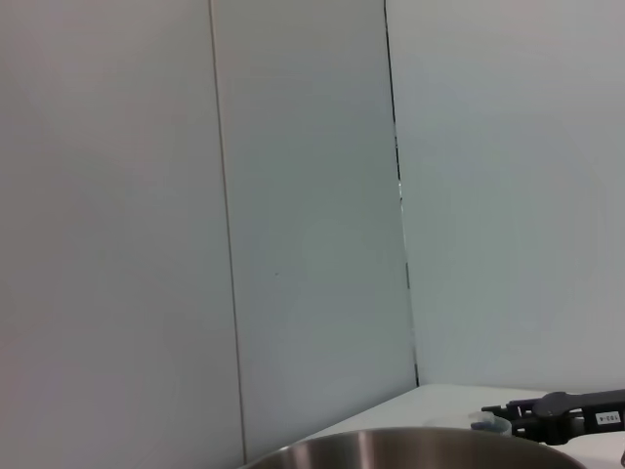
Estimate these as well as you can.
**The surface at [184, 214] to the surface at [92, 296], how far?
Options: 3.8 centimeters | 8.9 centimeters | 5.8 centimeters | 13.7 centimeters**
13.7 centimeters

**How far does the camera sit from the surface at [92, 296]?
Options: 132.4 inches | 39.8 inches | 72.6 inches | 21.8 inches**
21.8 inches

